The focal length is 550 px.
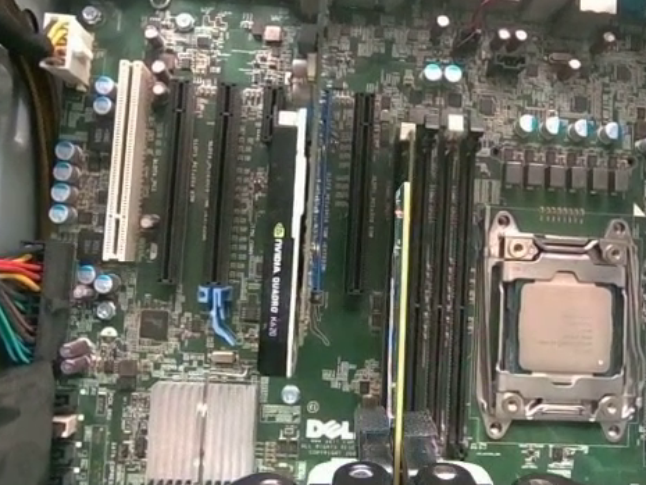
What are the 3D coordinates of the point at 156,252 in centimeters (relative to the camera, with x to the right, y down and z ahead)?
(-7.3, 0.4, 24.7)

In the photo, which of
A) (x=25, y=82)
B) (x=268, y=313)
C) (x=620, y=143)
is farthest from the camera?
(x=620, y=143)

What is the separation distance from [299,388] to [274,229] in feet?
0.317

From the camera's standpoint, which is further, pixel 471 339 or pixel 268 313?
pixel 471 339

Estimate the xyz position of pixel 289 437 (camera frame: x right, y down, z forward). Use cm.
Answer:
(-1.4, 8.6, 24.7)

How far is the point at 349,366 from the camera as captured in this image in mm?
248

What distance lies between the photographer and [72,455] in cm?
24.4

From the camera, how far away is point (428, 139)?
23.7cm

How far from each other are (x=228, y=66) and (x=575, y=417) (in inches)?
8.84

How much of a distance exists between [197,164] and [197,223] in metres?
0.026

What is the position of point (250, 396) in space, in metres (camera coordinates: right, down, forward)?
(-0.030, 0.065, 0.238)

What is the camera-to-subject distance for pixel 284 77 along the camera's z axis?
25.2 centimetres

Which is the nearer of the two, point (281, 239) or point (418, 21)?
point (281, 239)

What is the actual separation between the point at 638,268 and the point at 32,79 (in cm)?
28.1

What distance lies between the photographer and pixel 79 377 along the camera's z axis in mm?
247

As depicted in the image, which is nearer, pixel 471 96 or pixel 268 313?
pixel 268 313

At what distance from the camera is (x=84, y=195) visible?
0.247 metres

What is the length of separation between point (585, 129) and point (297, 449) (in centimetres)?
19.5

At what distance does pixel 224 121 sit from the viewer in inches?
9.48

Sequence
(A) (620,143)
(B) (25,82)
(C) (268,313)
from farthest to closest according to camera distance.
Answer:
(A) (620,143)
(B) (25,82)
(C) (268,313)

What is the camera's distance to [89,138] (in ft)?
0.805

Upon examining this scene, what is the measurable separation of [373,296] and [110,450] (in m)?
0.132

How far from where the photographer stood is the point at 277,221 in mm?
180
